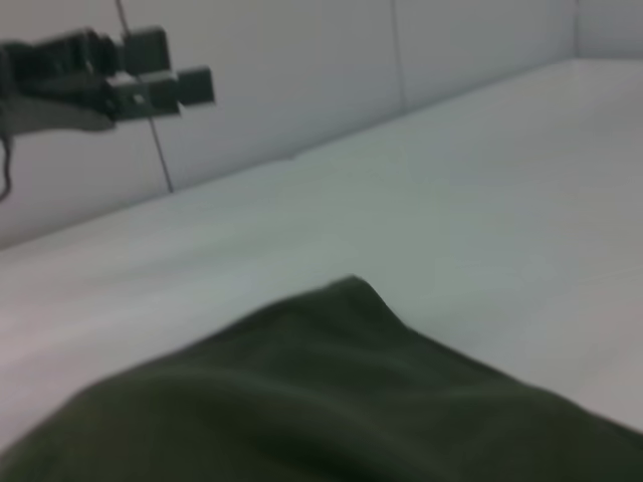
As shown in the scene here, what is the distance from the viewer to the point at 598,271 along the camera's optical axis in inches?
15.89

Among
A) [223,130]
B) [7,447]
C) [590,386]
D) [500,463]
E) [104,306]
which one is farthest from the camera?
[223,130]

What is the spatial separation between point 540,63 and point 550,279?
78.0 centimetres

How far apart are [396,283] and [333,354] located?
0.095 metres

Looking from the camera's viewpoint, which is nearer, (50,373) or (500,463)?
(500,463)

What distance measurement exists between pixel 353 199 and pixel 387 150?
0.173 m

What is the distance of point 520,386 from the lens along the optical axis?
0.307 m

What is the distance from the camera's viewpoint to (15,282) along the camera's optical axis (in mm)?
579

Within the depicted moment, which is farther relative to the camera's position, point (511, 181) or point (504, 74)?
point (504, 74)

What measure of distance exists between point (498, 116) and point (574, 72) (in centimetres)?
25.6

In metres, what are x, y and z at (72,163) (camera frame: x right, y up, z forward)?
(-0.298, 0.093, 0.719)

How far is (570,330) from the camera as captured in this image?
0.349 meters

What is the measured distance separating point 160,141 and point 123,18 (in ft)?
0.478

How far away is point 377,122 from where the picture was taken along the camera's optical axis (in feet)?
3.068

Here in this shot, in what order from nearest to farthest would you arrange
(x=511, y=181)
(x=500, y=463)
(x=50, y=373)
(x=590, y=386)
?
(x=500, y=463), (x=590, y=386), (x=50, y=373), (x=511, y=181)

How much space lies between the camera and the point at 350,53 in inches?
34.56

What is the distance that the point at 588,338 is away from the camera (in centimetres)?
33.9

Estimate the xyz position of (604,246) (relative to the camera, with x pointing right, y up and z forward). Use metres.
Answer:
(0.196, -0.003, 0.435)

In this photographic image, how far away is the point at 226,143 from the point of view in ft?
2.662

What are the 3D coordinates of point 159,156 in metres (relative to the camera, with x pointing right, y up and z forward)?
(-0.212, 0.109, 0.769)

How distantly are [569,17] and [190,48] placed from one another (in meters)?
0.684

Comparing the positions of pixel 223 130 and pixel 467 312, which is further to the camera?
pixel 223 130

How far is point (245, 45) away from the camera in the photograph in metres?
0.792
